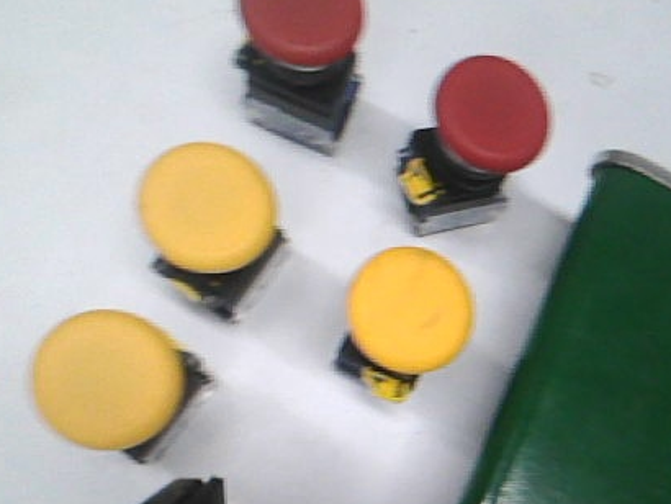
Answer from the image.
To grasp the red button near (491,108), the gripper must open about 35 millimetres.
Of the red button near (491,108) and the yellow button near (110,373), the camera is closer to the yellow button.
The yellow button near (110,373) and the red button near (491,108) are 136 millimetres apart.
